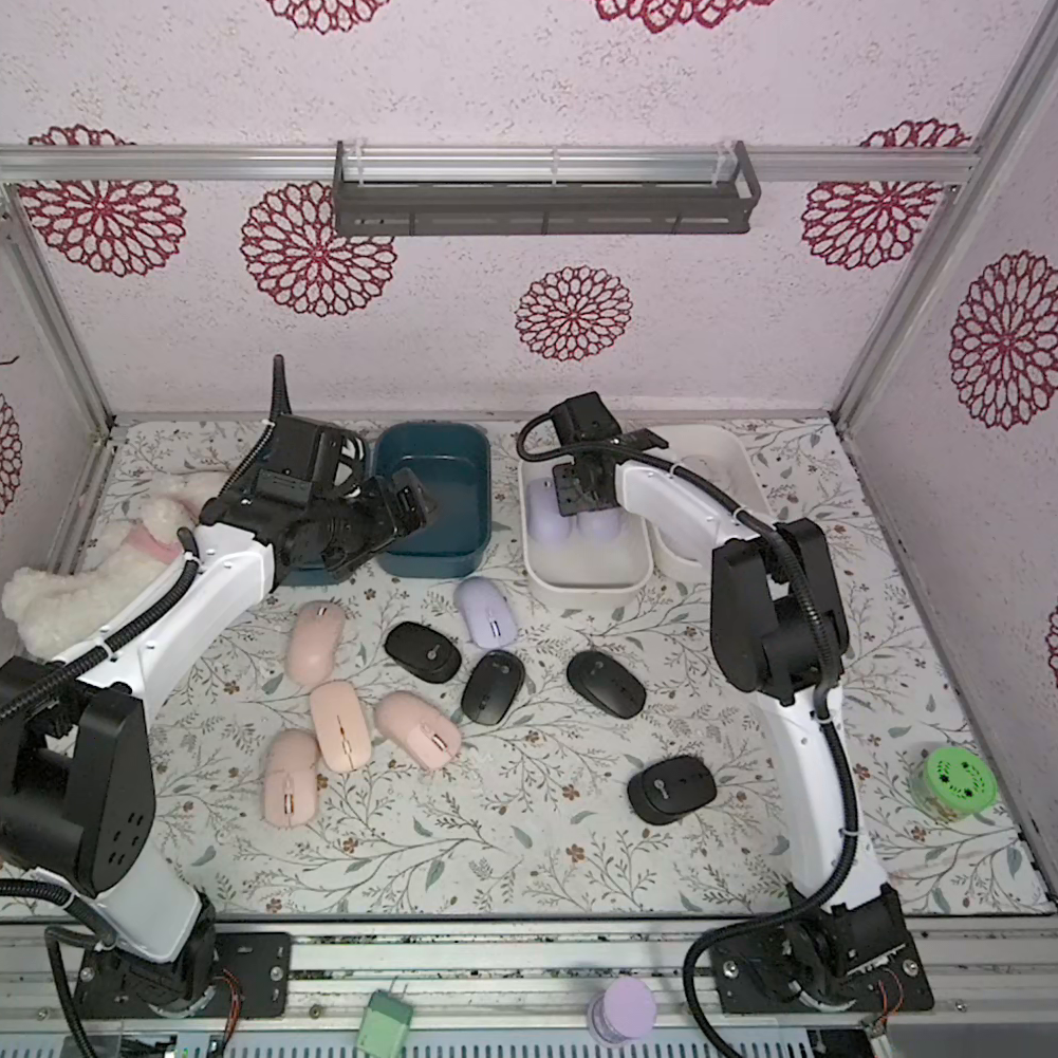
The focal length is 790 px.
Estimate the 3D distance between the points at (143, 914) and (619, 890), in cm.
47.4
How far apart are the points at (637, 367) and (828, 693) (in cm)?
68.2
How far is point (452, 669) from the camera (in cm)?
95.2
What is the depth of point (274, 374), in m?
0.711
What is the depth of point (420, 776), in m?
0.882
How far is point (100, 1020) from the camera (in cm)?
73.7
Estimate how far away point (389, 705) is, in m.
0.926
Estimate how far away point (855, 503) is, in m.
1.136
